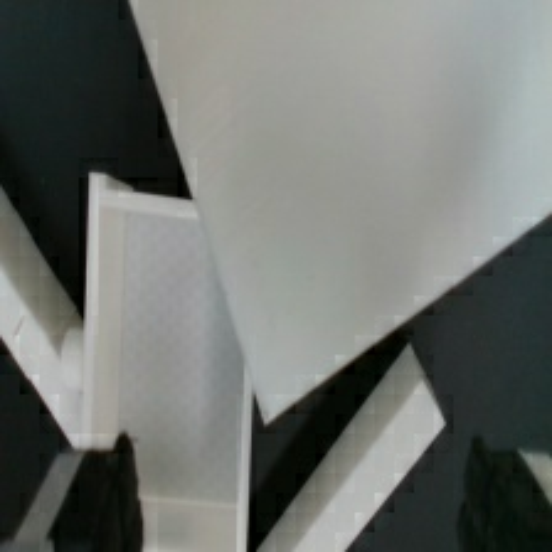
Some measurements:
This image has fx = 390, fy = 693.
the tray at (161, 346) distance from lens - 23 cm
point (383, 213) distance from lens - 11 cm
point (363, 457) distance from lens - 23 cm
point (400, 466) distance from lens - 23 cm
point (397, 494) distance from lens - 26 cm
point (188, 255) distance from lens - 23 cm
